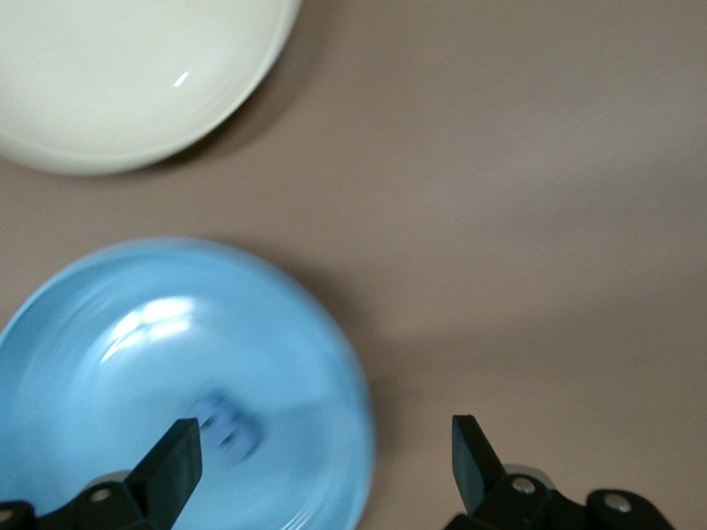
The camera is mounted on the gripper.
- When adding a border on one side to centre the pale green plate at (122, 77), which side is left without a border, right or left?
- Right.
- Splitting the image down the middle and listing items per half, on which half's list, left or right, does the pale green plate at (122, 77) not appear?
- Right.
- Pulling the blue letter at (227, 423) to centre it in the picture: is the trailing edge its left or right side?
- Left.
